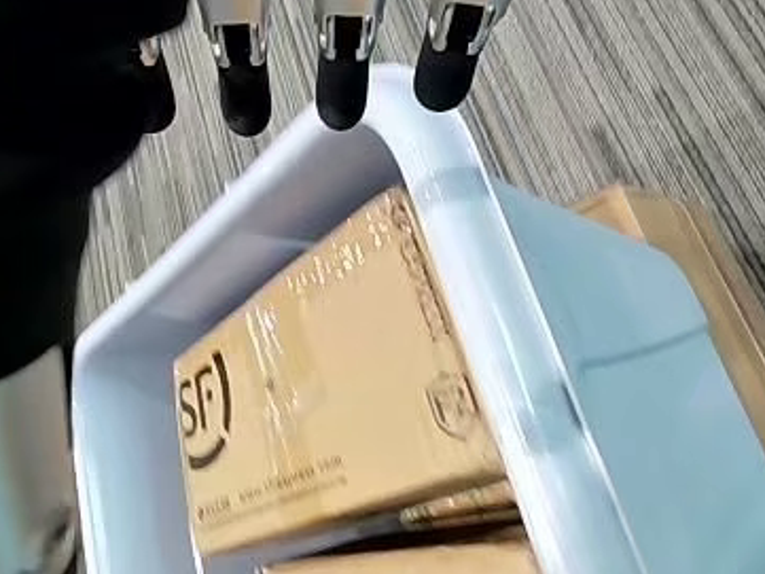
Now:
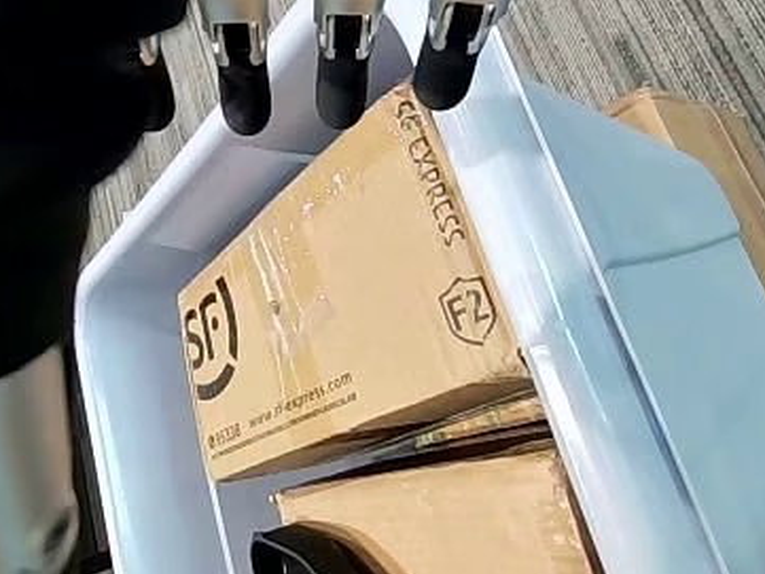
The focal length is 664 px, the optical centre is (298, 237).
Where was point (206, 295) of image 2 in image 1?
[202, 367]
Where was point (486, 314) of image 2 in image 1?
[468, 410]
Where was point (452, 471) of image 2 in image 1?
[436, 555]
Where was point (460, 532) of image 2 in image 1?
out of view
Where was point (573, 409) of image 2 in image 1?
[545, 509]
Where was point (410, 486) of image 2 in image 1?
[393, 567]
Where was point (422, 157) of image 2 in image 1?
[412, 257]
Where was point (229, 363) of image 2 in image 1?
[222, 436]
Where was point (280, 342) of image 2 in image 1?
[273, 420]
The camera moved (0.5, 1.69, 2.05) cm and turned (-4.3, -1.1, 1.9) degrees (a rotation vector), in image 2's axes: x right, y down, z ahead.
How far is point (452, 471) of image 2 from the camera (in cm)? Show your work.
Same point in image 1: (436, 555)
Lens distortion: small
With the camera's turn undone = (436, 555) rotated by (4.3, 1.1, -1.9) degrees = (454, 492)
Disparity in y = 492 - 471 = 21 px
Pixels from centre = 492 - 237 = 255 px
Depth = (focal length * move down - pixels from centre * move ahead) / disparity = (664 * 1.69 - 255 * 2.05) / 21 = (1122.16 - 522.75) / 21 = 599.41 / 21 = 28.5 cm
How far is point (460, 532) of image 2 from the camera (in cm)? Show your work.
Same point in image 1: out of view, so can't triangulate
Depth ≈ 28.4 cm
